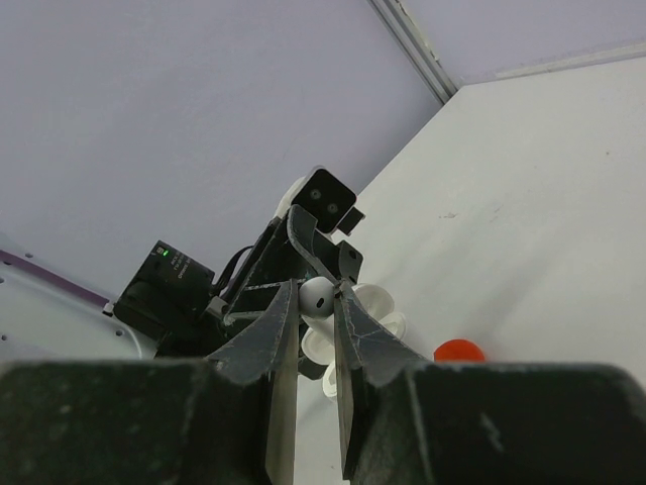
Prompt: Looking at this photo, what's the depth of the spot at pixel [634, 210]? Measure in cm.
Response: ~32 centimetres

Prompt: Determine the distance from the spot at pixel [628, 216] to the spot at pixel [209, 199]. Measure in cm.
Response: ~60 centimetres

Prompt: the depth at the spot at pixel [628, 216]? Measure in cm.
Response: ~32 centimetres

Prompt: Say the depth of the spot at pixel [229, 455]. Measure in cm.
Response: ~5 centimetres

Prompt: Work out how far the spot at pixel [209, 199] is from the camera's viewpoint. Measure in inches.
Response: ~28 inches

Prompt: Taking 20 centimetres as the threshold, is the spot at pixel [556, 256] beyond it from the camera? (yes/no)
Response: yes

